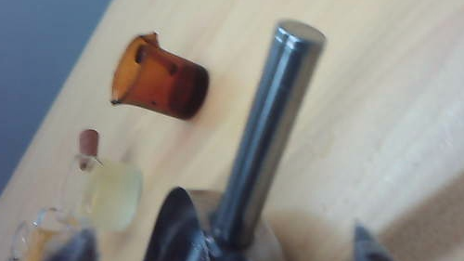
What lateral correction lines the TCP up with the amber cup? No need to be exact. Left by 8 cm
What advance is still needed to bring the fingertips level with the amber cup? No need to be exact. 21 cm
